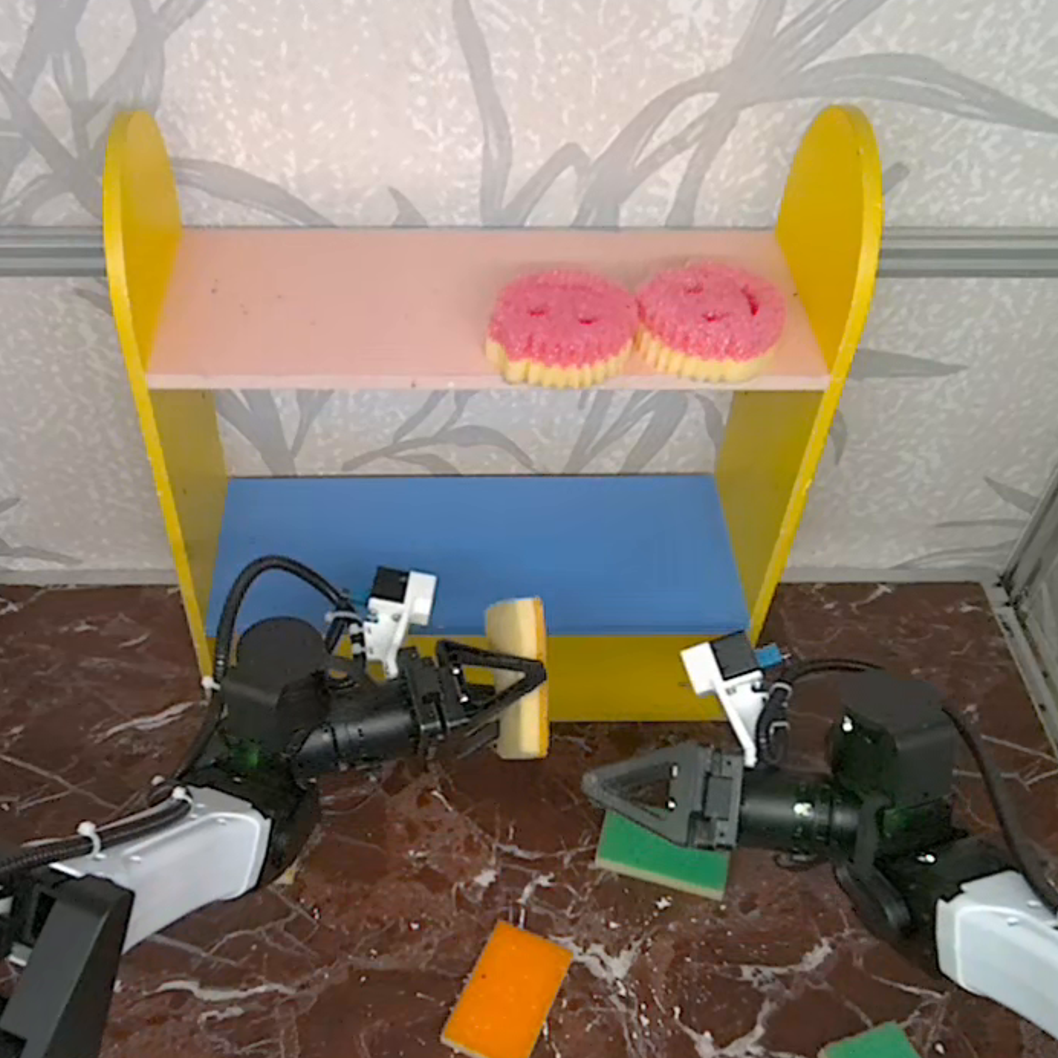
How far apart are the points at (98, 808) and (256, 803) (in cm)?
39.8
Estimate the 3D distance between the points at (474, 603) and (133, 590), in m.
0.53
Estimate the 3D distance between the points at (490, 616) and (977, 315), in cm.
58.0
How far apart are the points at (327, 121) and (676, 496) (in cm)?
48.1
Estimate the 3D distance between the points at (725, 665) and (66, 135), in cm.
67.0
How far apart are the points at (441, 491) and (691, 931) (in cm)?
49.4
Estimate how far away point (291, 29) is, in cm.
85.0
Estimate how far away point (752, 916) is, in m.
0.98
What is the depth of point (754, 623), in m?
1.01
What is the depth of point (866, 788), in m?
0.69
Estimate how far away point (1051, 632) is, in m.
1.24
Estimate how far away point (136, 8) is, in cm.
83.8
